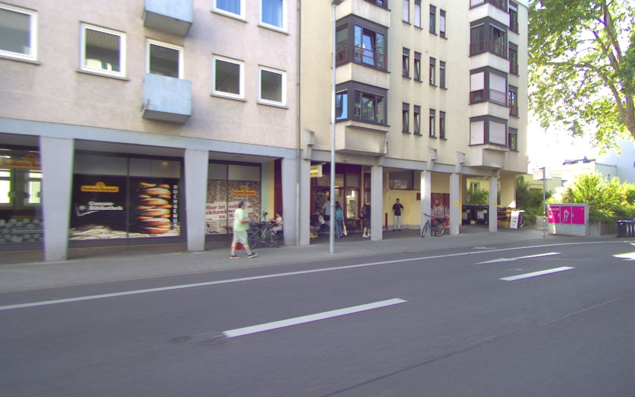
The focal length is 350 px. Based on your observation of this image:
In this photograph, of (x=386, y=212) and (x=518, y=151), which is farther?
(x=518, y=151)

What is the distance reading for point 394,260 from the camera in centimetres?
946

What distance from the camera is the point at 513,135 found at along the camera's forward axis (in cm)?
2262

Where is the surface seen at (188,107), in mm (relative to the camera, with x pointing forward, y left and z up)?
(11061, 4062, 2743)

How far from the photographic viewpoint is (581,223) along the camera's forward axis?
2011cm

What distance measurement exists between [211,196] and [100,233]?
4.23 metres

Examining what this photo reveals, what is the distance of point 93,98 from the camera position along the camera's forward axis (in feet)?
34.2

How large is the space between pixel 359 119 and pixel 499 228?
11.8 metres

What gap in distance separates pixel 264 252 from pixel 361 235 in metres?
6.14

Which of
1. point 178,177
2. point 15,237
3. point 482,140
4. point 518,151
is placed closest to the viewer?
point 15,237

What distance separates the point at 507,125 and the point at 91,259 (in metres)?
23.2

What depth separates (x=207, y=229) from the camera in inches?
595

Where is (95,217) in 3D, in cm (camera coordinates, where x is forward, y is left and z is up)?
(1303, 819, -67)

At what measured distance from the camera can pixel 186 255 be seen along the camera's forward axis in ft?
34.4

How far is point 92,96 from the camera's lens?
412 inches

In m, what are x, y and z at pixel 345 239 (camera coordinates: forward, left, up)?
(14.84, -1.21, -1.67)

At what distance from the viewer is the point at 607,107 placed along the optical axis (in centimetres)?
3828

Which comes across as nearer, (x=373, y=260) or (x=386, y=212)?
(x=373, y=260)

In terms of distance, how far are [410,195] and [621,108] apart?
74.7 feet

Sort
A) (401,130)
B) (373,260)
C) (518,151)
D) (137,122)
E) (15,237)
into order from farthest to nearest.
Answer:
(518,151) > (401,130) > (15,237) > (137,122) > (373,260)

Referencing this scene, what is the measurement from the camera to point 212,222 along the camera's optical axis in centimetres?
1525

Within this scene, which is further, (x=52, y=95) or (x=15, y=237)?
(x=15, y=237)

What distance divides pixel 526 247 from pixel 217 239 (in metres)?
12.0
